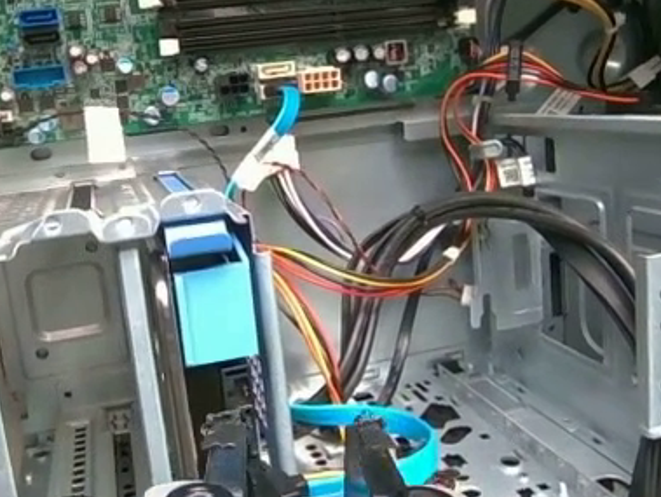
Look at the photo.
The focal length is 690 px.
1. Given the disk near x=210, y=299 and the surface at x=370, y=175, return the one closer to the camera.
Should be the disk near x=210, y=299.
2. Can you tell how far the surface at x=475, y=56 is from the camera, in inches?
Roughly 13.4in.
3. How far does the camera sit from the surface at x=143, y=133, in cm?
About 30.8cm from the camera.
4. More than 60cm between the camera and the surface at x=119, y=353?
No
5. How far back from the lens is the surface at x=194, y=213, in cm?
About 17.9cm from the camera.
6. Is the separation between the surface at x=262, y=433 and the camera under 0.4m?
Yes
